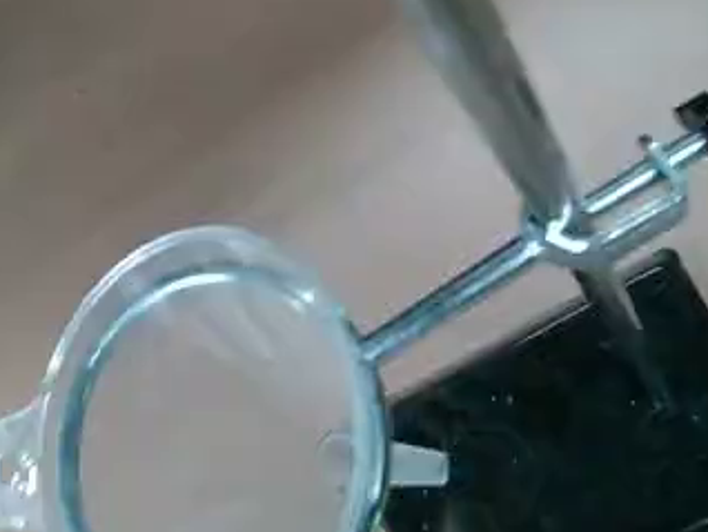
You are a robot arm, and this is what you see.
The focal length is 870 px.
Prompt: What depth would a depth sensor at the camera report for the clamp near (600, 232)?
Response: 16 centimetres

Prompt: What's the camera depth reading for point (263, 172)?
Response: 58 centimetres

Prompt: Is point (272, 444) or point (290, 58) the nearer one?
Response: point (272, 444)

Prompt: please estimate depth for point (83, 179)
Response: 63 centimetres

